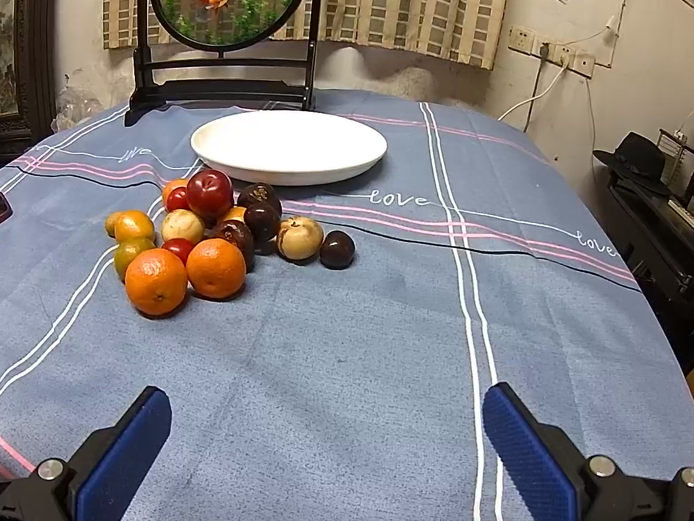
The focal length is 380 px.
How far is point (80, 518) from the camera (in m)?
0.050
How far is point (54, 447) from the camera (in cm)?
15.4
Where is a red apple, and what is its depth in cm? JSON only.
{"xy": [210, 194], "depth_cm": 29.1}
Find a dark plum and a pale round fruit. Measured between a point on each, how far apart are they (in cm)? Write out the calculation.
Dark plum: pixel (337, 249), depth ~ 30.3 cm
Pale round fruit: pixel (298, 238), depth ~ 30.0 cm
Difference in the image plane ~ 3.2 cm
Depth difference = 30.3 - 30.0 = 0.3 cm
Total distance = sqrt(difference in the image plane**2 + depth difference**2) = sqrt(3.2**2 + 0.3**2) = 3.2 cm
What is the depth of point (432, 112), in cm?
66.9
